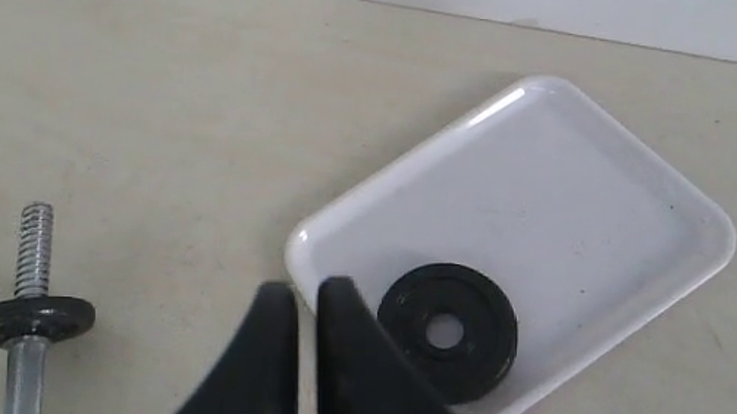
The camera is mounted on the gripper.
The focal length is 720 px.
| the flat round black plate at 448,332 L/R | right |
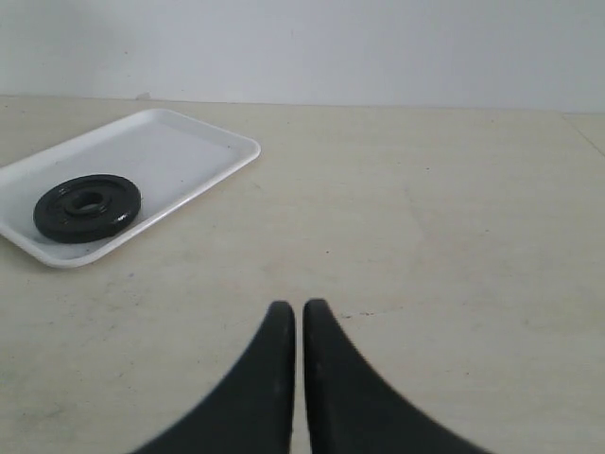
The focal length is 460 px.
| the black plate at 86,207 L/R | left |
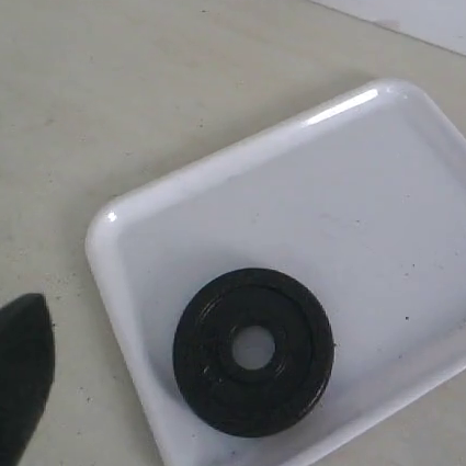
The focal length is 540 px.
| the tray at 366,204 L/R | right |
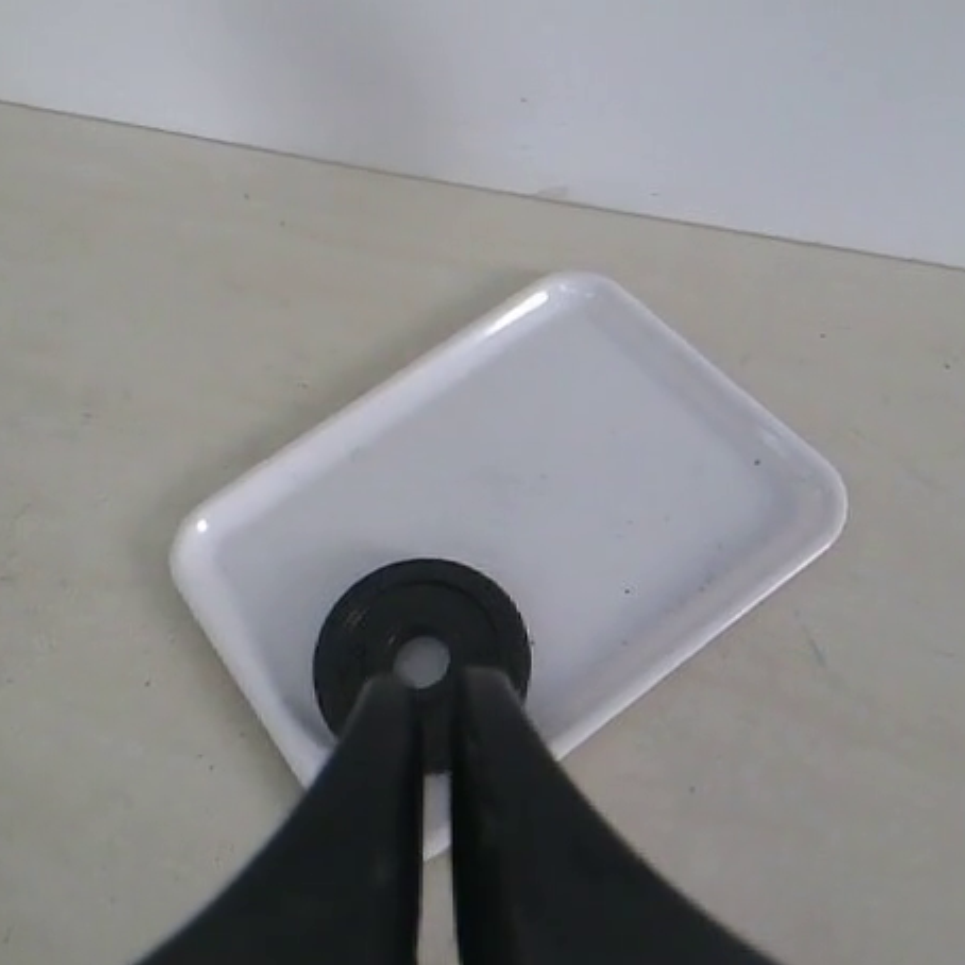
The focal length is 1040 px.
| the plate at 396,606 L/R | left |
